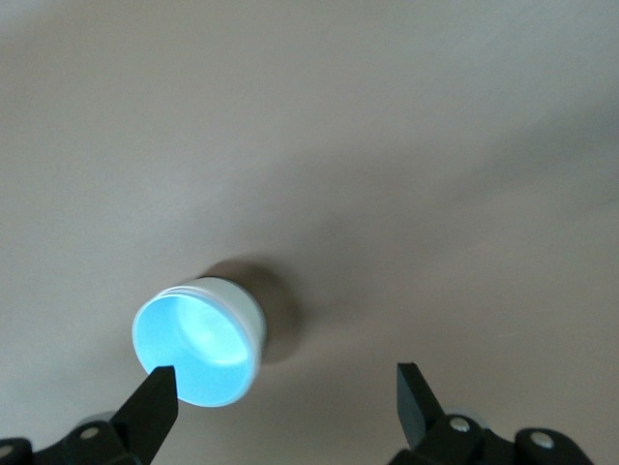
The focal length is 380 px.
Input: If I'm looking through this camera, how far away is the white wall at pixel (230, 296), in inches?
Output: 12.1
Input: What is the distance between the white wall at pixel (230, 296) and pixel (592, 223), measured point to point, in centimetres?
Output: 27.4
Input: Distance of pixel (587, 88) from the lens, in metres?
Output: 0.238
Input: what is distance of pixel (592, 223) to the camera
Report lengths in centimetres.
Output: 26.1
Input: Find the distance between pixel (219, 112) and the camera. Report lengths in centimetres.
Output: 31.6
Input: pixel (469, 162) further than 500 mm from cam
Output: No
